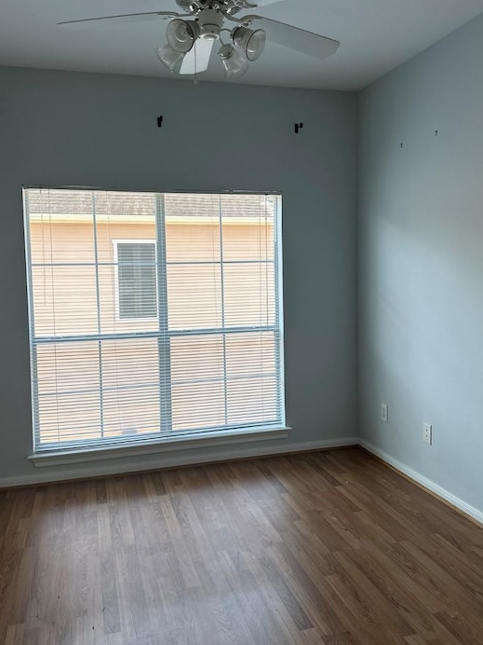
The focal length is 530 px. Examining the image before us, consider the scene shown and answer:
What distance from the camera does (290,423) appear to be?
412cm

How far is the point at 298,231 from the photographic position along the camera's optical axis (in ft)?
13.1

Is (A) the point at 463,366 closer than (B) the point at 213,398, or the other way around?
(A) the point at 463,366

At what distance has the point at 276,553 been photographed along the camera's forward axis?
271 cm

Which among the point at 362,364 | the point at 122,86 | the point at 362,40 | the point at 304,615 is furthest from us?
the point at 362,364

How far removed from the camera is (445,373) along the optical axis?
321 centimetres

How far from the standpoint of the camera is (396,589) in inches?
94.1

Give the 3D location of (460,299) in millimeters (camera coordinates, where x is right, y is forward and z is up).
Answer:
(1256, 3037, 132)

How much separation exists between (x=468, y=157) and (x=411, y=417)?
1.69m

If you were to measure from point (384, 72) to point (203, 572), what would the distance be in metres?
3.28

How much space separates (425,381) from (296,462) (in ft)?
3.72

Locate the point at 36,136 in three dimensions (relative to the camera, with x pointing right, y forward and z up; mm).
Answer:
(-1337, 3437, 1214)

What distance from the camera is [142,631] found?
2.17 metres

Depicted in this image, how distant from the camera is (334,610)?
2247mm

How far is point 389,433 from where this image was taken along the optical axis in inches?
152

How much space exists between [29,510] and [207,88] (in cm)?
299

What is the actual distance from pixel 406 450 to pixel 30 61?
138 inches

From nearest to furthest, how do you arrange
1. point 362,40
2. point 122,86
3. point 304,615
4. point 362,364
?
point 304,615 < point 362,40 < point 122,86 < point 362,364

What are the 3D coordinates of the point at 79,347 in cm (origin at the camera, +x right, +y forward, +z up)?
(-110, 366, -17)

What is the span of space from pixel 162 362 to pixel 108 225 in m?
1.03

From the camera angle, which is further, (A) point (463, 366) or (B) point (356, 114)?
(B) point (356, 114)

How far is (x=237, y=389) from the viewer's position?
13.2ft
